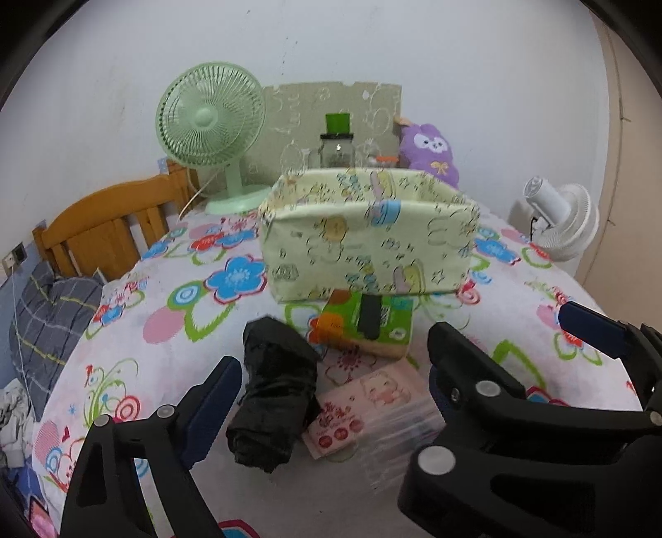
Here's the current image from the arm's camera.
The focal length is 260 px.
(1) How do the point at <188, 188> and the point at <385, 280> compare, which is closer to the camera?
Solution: point at <385, 280>
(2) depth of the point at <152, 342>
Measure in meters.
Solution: 0.207
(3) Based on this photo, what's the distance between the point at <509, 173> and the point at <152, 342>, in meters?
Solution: 0.987
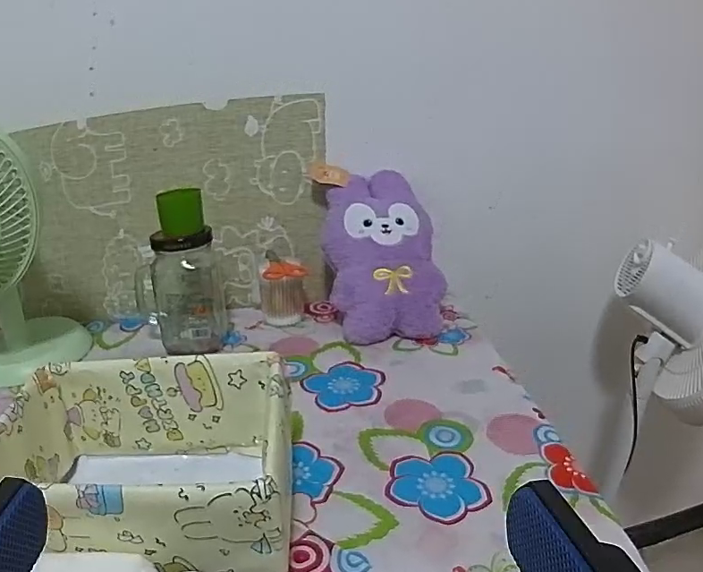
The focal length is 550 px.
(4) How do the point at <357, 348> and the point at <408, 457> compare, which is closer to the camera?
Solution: point at <408, 457>
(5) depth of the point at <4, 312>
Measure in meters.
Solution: 0.581
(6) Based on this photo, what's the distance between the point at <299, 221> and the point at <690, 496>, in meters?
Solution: 1.164
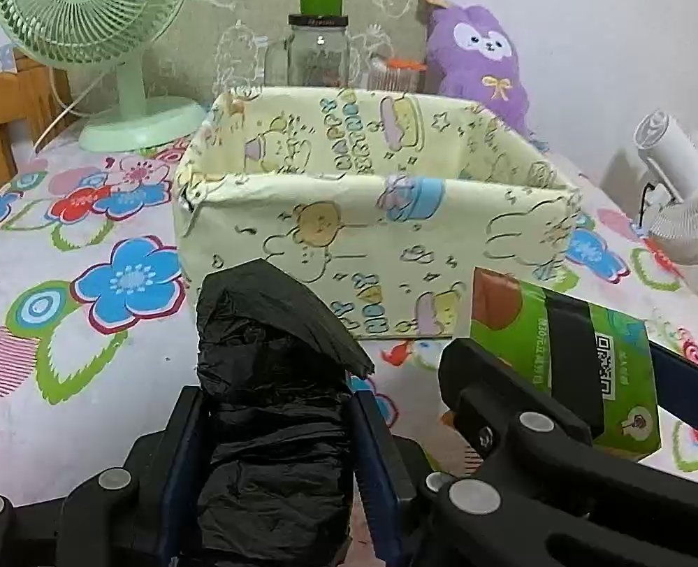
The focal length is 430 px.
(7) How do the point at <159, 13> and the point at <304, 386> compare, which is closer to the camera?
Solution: point at <304, 386>
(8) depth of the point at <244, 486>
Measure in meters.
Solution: 0.083
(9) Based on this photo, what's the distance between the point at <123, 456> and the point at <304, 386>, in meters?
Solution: 0.118
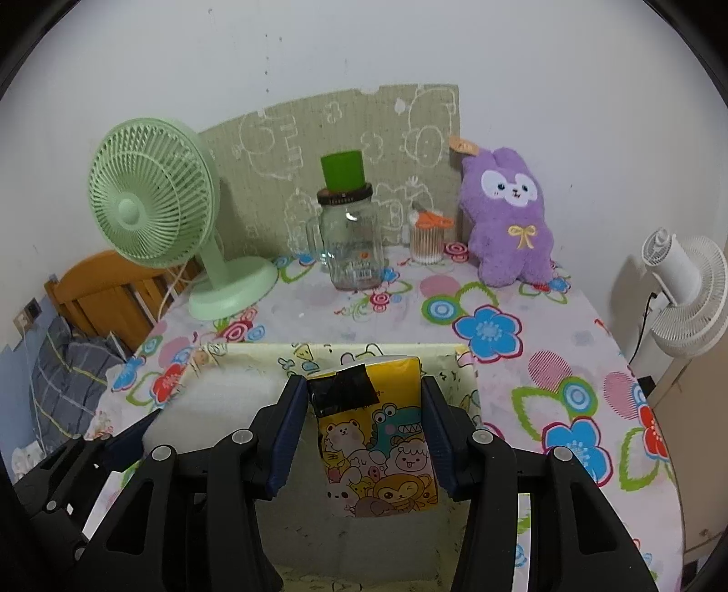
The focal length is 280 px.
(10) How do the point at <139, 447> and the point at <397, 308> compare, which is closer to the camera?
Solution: point at <139, 447>
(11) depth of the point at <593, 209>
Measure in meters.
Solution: 0.396
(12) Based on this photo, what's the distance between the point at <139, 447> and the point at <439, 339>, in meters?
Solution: 0.292
